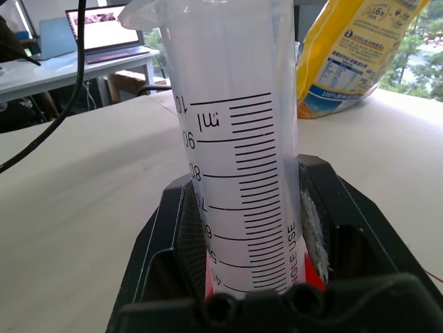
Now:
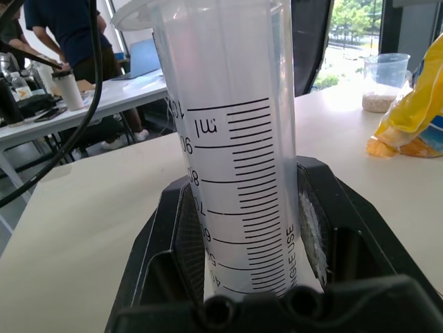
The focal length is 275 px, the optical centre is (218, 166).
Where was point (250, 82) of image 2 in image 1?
moved
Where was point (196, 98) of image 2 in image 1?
moved
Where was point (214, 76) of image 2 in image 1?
moved
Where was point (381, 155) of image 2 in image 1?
hidden
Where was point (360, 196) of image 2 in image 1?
on the gripper
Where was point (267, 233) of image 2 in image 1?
moved
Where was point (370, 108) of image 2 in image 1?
hidden
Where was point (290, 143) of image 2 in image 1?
on the gripper
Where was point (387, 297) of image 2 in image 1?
on the gripper
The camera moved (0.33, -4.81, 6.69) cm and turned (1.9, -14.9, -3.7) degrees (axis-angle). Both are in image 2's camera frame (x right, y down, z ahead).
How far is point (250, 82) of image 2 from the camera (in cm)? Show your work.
In image 1: it moved, so can't triangulate
Depth by eye ≈ 6.3 cm
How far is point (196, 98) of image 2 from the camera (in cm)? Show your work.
In image 1: it moved, so can't triangulate
Depth by eye ≈ 6.4 cm
